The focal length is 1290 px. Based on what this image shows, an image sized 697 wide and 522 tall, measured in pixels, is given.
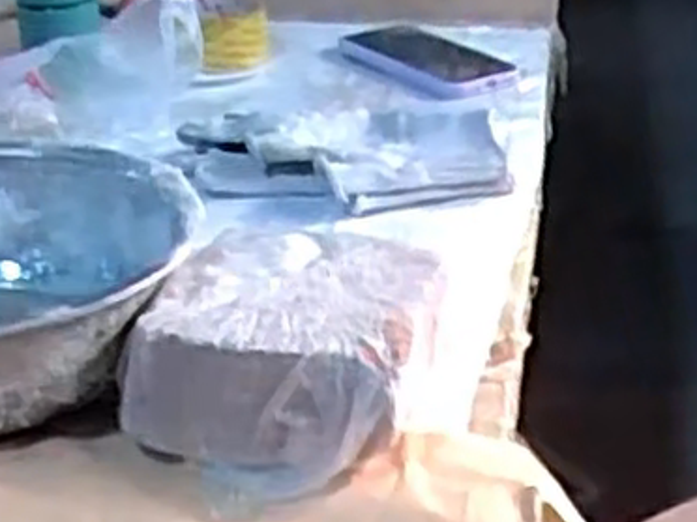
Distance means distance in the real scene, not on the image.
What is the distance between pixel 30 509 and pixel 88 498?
24 mm

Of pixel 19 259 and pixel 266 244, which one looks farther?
pixel 19 259

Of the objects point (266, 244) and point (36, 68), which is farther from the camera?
point (36, 68)

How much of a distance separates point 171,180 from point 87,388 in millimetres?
123

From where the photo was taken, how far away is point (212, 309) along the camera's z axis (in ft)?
1.78

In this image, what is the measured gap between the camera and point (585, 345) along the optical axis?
79.19 inches

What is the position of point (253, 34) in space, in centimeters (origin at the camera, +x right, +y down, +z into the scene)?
(-7.8, -18.7, 106.6)

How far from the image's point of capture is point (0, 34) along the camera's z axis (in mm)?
1243

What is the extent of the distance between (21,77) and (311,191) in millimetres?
244

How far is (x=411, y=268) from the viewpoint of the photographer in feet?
1.96

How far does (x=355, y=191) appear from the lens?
79.0cm

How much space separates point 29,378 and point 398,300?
161mm

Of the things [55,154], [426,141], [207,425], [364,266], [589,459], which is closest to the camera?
[207,425]

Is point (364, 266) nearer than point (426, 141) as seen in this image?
Yes

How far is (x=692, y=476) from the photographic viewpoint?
203.0 centimetres

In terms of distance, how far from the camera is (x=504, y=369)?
2.049 feet

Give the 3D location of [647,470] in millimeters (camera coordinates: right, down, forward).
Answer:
(437, 311, 1983)

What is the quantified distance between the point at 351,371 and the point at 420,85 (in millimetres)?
548

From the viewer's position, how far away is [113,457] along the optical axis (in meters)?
0.55

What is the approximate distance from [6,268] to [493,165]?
0.999 ft

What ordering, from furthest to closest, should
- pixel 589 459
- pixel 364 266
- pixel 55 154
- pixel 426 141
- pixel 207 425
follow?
pixel 589 459, pixel 426 141, pixel 55 154, pixel 364 266, pixel 207 425

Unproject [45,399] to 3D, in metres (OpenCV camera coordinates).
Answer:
(-0.129, 0.059, 0.541)

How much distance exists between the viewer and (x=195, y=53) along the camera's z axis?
94.9cm
